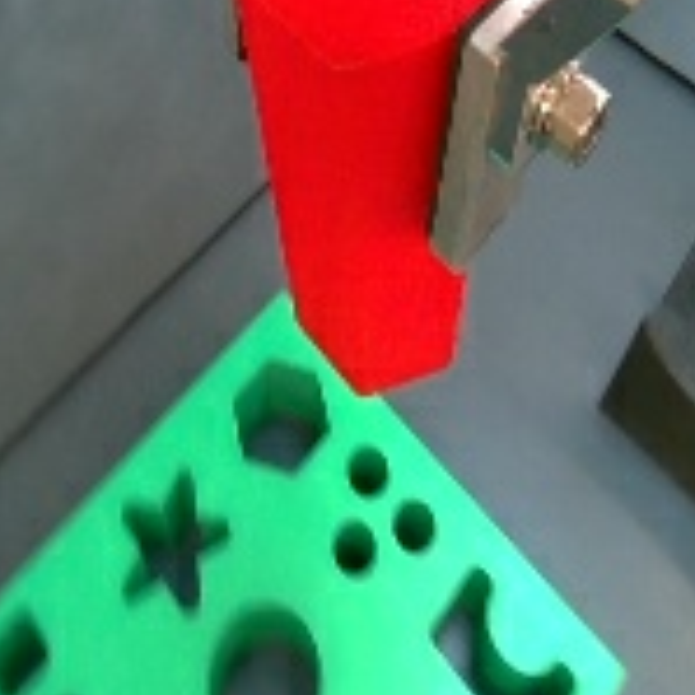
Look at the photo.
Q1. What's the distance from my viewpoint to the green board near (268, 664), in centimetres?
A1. 39.2 centimetres

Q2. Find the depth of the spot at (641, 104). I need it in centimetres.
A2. 56.9 centimetres

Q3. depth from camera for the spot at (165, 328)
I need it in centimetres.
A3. 47.3 centimetres

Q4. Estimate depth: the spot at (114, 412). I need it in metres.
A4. 0.447 metres

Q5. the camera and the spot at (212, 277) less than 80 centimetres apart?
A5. Yes

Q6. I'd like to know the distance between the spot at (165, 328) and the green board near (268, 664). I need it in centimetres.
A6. 17.4 centimetres

